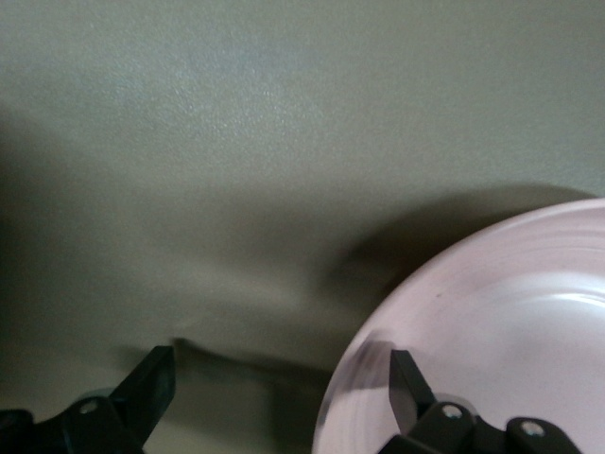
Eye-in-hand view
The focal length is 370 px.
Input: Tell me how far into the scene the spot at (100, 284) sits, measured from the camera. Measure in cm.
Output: approximately 14.9 centimeters
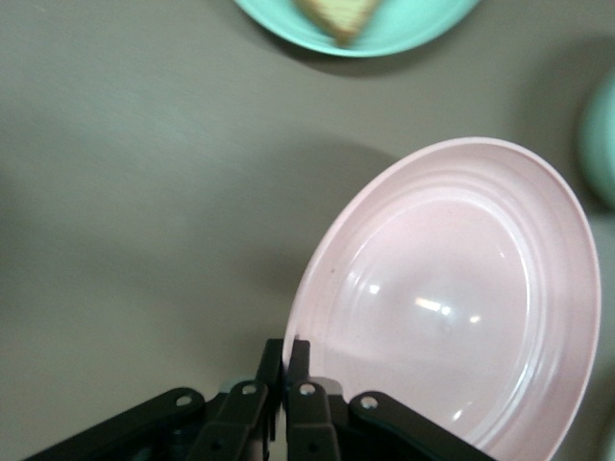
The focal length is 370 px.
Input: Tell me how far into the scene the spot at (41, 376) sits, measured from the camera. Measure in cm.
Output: approximately 26.8 centimeters
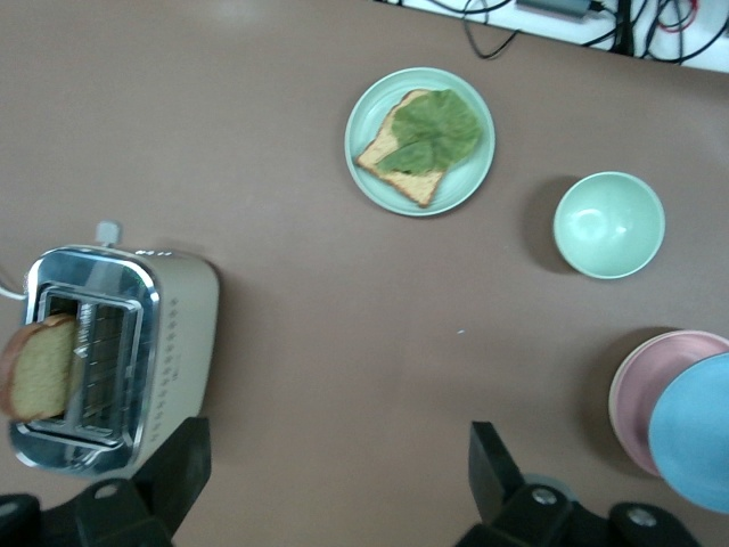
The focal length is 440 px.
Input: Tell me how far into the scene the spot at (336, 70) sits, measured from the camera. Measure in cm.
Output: approximately 62.3 centimeters
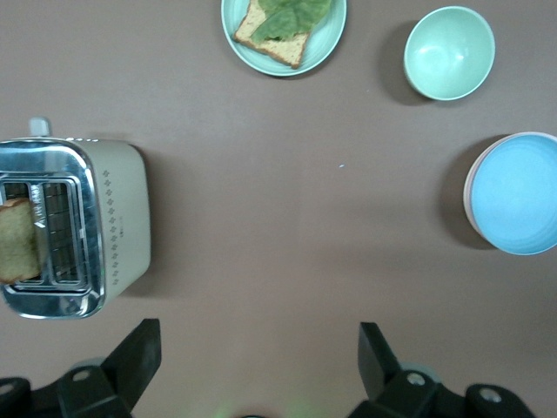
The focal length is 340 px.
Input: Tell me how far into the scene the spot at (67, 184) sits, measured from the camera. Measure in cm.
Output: approximately 43.8 centimeters
